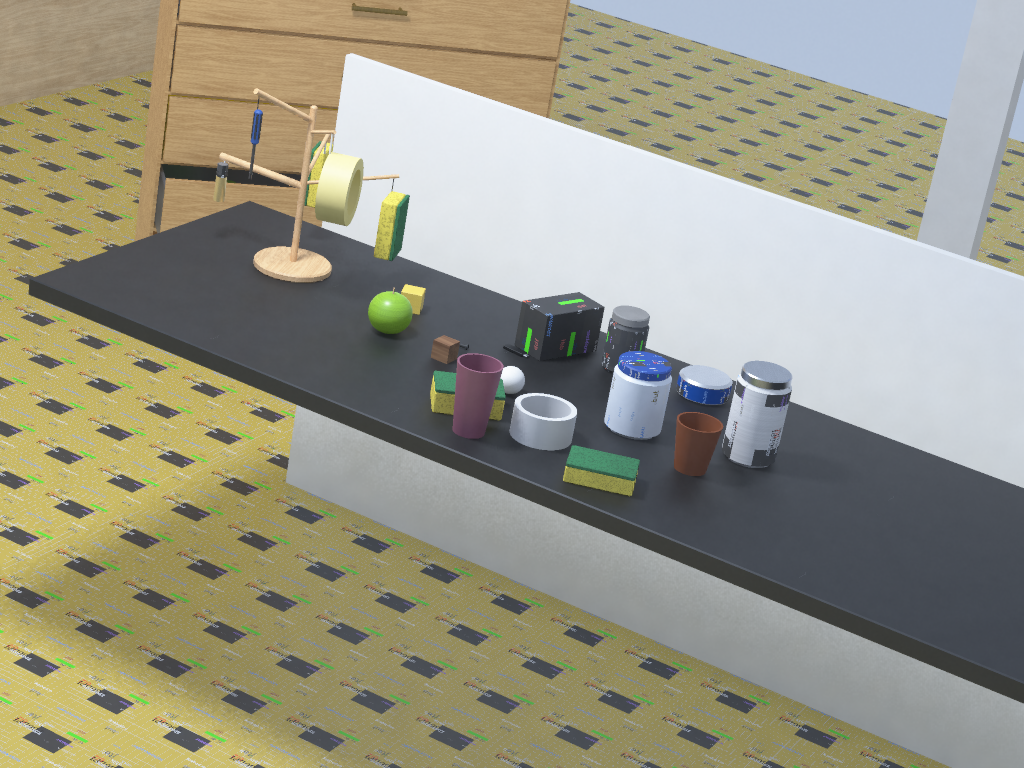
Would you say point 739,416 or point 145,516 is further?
point 145,516

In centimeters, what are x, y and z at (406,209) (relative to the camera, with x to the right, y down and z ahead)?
(-17.4, -28.9, 384.4)

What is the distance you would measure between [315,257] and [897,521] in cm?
111.7

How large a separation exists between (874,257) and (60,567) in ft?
5.08

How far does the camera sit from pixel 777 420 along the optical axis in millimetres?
3429

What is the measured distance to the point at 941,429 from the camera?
3.90m

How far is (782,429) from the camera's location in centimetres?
345.7

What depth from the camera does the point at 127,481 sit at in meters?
4.53

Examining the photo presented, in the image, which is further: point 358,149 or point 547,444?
point 358,149

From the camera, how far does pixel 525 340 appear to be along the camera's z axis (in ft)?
12.18

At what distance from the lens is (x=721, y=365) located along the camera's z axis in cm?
407.1

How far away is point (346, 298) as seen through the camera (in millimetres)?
3800

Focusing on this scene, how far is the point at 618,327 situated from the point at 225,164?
0.73 meters

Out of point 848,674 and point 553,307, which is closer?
point 553,307

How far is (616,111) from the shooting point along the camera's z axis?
7.37 meters

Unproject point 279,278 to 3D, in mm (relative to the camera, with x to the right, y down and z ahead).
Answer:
(-382, -173, 3821)

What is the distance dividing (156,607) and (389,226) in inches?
33.06
